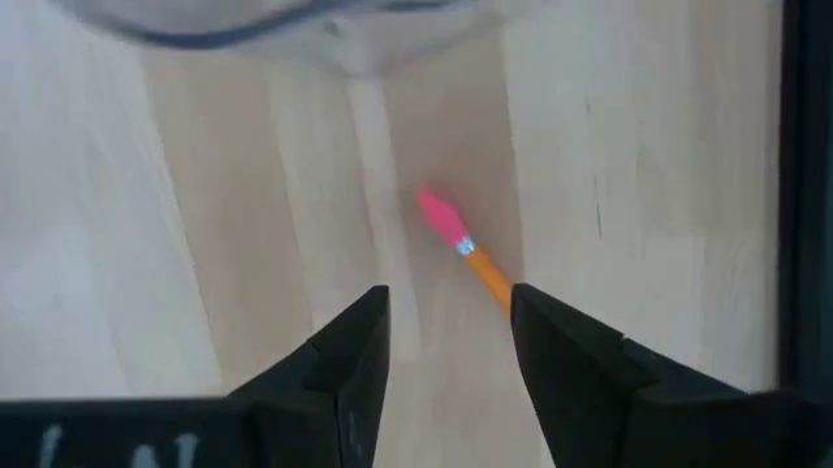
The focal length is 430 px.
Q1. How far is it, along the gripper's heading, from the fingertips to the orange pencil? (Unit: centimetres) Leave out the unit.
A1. 7.3

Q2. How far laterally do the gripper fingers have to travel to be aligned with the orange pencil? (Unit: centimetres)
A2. left: 0.1

